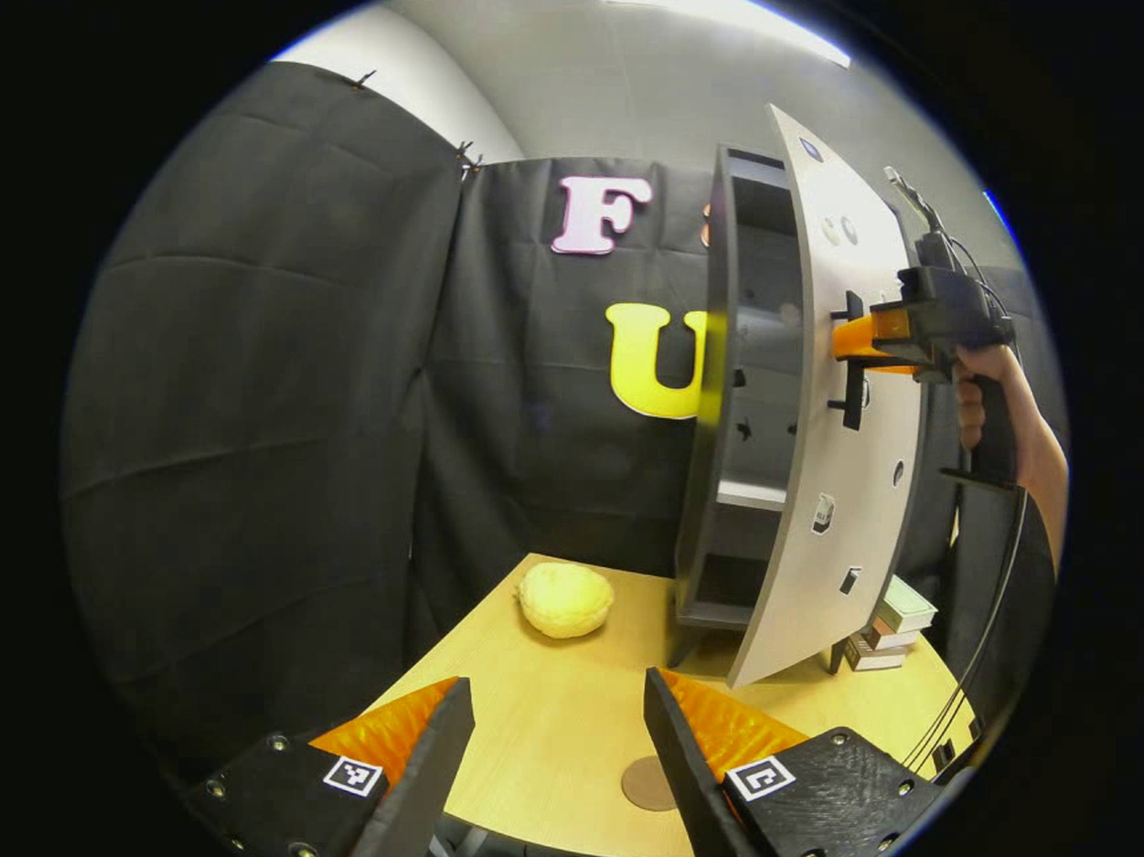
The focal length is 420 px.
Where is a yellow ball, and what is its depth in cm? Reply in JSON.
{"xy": [565, 594], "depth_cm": 75.2}
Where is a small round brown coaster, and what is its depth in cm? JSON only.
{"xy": [647, 793], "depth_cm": 39.2}
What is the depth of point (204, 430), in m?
0.685
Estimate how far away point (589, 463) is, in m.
1.096
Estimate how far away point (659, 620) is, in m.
0.874
